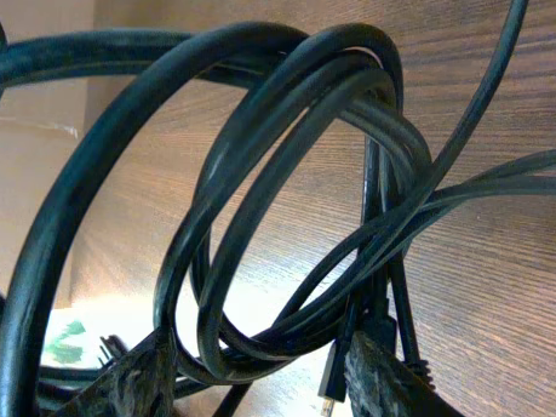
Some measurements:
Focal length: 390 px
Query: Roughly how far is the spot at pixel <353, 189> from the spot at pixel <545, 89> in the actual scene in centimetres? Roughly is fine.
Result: 11 centimeters
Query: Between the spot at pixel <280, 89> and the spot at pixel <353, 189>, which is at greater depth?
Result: The spot at pixel <353, 189>
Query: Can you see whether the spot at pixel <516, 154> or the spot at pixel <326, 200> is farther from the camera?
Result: The spot at pixel <326, 200>
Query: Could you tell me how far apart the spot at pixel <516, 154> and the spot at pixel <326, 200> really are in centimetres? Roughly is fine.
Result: 11 centimeters
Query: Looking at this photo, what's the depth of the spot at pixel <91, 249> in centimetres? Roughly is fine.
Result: 76 centimeters
